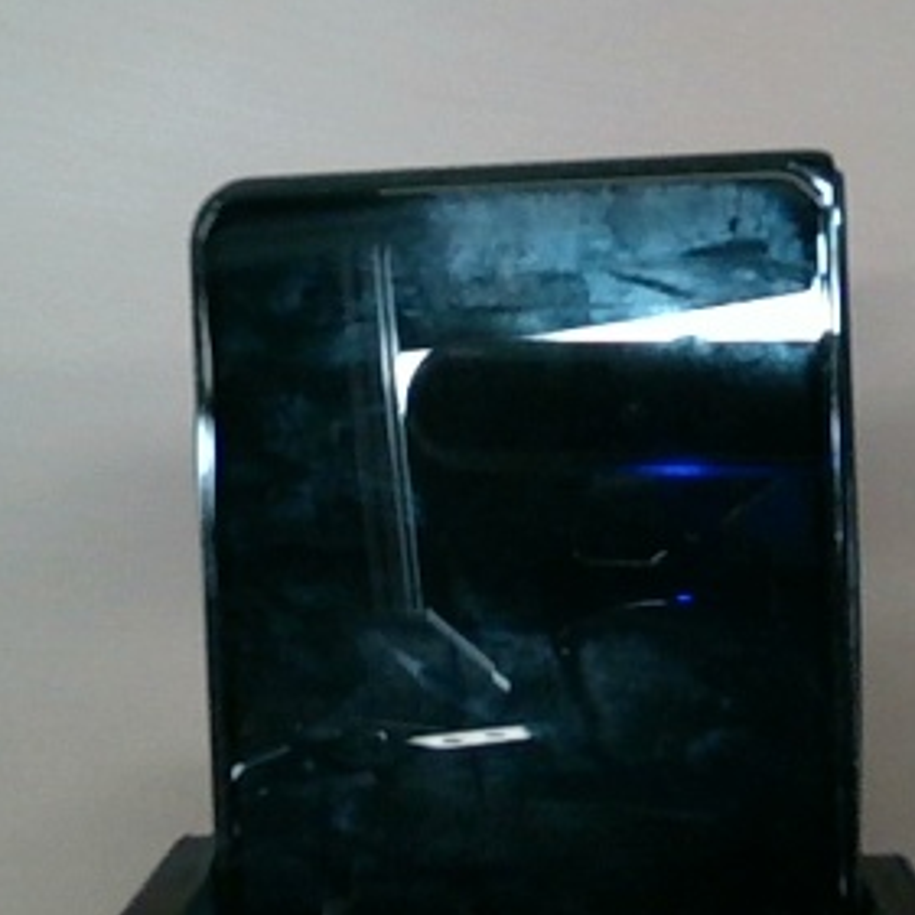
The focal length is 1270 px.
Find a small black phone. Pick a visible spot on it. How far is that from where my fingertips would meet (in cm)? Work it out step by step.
Where the fingertips would meet: pixel (546, 891), depth: about 16.4 cm
Small black phone: pixel (525, 431), depth: about 13.3 cm
Ahead = object depth - fingertip depth = 13.3 - 16.4 = -3.1 cm
Right of the fingertips: about 0.0 cm
Down from the fingertips: about -6.0 cm
Distance = sqrt(ahead^2 + right^2 + down^2) = sqrt((-3.1)^2 + 0.0^2 + (-6.0)^2) = 6.8 cm
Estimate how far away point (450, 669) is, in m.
0.135
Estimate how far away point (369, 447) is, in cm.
13.3
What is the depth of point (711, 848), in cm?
13.6
